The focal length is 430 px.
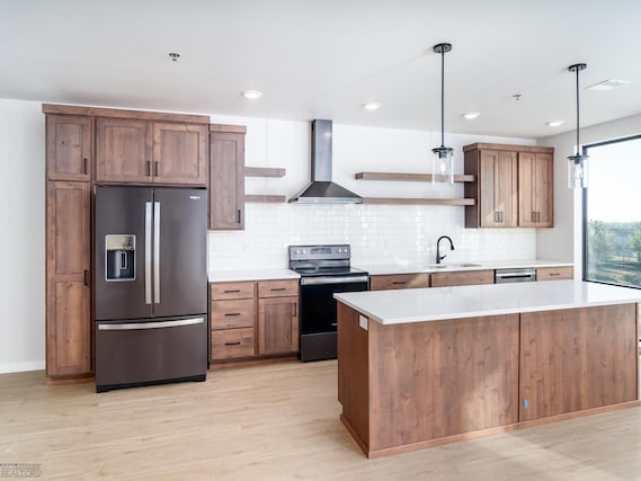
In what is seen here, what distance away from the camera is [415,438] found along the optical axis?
270 cm

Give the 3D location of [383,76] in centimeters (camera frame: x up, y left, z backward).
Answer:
(134, -52, -350)

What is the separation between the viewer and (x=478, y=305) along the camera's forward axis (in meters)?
2.68

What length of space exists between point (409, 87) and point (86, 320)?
3600 mm

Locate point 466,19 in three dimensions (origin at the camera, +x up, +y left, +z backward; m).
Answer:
(1.29, -0.86, -2.49)

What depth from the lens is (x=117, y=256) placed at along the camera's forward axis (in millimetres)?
3850

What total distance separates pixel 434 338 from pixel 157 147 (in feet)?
10.1

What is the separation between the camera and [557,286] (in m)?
3.42

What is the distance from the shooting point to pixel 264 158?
16.4ft

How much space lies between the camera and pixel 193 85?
12.3 ft

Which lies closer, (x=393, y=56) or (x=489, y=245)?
(x=393, y=56)

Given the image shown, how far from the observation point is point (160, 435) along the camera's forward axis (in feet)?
9.77

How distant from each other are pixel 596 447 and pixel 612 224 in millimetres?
3421

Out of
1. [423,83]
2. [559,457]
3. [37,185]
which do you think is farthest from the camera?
[37,185]

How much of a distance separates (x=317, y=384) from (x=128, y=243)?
2087mm

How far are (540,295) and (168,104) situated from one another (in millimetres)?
3768

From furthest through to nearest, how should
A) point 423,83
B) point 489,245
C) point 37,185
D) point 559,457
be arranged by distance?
point 489,245
point 37,185
point 423,83
point 559,457

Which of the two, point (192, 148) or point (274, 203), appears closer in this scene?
point (192, 148)

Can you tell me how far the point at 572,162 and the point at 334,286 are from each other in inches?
98.3

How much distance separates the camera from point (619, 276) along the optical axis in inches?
199

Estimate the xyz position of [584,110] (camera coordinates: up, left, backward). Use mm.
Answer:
(1393, -2836, -4549)

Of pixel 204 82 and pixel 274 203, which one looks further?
pixel 274 203

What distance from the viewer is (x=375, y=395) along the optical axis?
260cm
